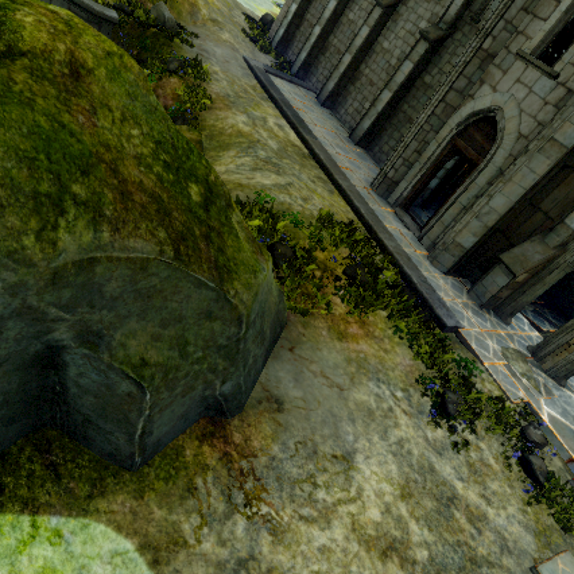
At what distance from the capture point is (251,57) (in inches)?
853

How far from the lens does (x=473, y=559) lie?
21.6 ft

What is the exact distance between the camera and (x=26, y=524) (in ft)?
12.9

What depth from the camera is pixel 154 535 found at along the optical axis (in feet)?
14.7

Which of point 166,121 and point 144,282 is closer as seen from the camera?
point 144,282

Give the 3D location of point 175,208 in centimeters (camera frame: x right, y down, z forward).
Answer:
(-132, -89, 510)

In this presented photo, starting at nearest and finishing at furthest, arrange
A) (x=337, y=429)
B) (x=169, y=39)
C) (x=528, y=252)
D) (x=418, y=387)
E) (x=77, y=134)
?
(x=77, y=134) → (x=337, y=429) → (x=418, y=387) → (x=528, y=252) → (x=169, y=39)

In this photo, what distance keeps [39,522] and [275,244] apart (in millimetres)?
6697

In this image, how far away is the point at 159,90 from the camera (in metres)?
15.3

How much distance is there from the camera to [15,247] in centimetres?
351

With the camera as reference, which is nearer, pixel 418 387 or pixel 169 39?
pixel 418 387

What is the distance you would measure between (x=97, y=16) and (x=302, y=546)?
58.4 feet

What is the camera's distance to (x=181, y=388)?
4986mm

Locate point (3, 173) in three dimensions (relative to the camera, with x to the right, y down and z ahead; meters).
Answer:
(-2.38, -0.94, 3.55)

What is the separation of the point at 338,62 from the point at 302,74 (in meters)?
3.03

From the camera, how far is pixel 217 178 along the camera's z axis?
618cm

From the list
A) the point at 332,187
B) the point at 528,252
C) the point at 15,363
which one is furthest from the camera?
the point at 332,187

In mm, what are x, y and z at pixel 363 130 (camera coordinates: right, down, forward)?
(3034, -6332, 19168)

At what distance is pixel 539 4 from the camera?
12.8 m

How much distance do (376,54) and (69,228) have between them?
19546mm

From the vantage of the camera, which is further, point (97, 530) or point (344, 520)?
point (344, 520)

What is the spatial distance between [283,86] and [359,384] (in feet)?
53.2

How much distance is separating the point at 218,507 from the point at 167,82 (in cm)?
1467
